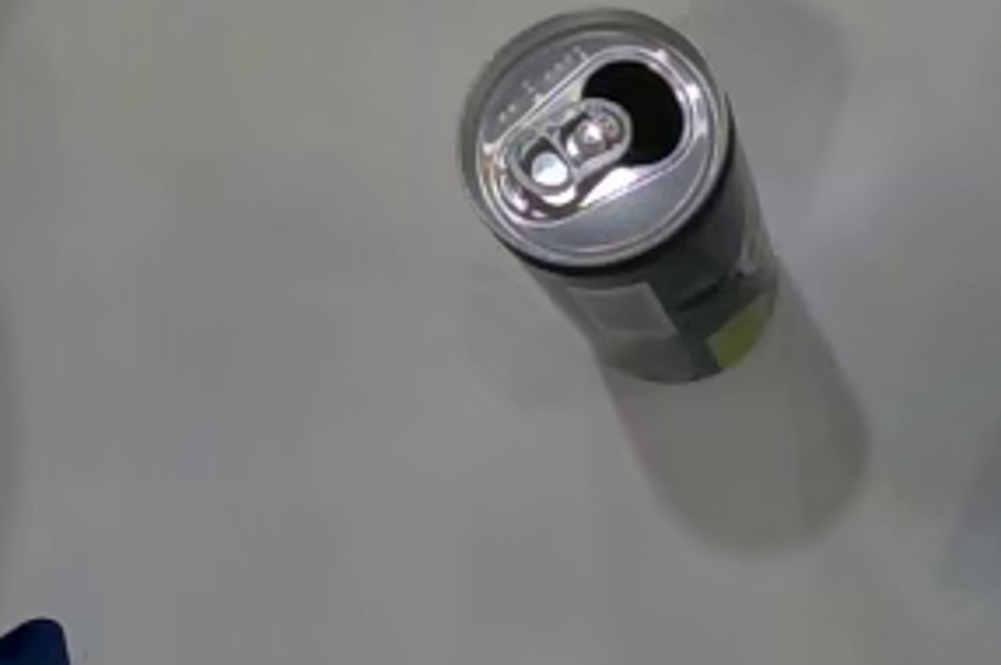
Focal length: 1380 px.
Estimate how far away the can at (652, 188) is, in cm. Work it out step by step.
Actual size ≈ 4.8 cm
Opposite edges: (503, 239), (745, 158)
Apparent size = √((745 − 503)² + (239 − 158)²) = 255 px
Depth = focal length × actual size / apparent size = 1380 × 4.8 / 255 = 26.0 cm
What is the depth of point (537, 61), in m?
0.267
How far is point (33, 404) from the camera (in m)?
0.385
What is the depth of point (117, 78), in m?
0.412
